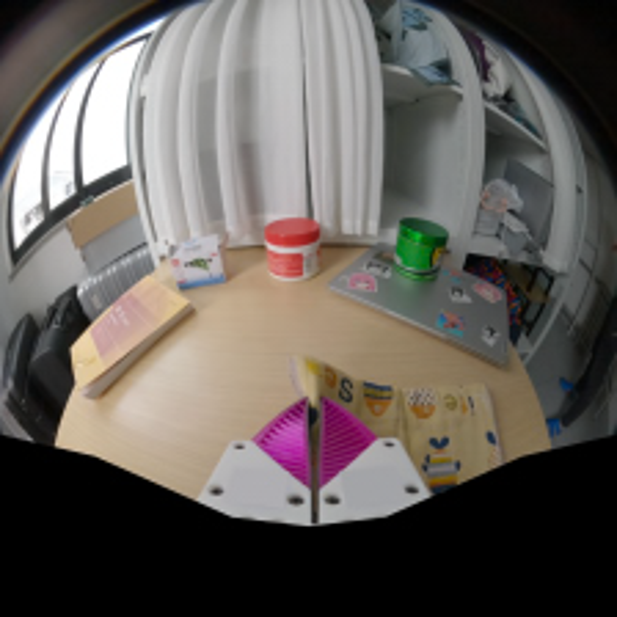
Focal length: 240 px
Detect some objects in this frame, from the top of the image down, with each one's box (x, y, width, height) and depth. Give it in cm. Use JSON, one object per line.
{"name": "small white box", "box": [474, 207, 30, 30], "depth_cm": 48.5}
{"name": "white jar with red lid", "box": [264, 218, 56, 63], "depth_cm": 37.5}
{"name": "green jar", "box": [394, 218, 55, 63], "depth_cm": 34.9}
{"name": "small white box", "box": [171, 234, 55, 55], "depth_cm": 39.4}
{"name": "silver laptop", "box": [328, 245, 182, 121], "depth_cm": 32.3}
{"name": "yellow book", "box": [72, 275, 121, 122], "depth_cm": 33.8}

